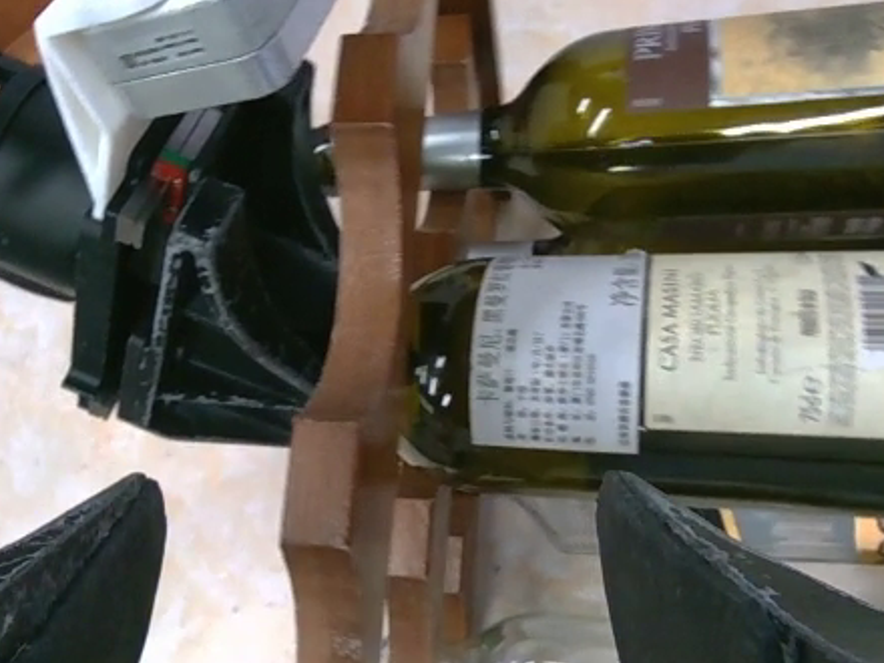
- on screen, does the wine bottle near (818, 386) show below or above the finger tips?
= above
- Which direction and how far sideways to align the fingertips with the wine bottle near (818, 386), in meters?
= right by 0.110
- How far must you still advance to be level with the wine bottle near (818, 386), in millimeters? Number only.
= 60
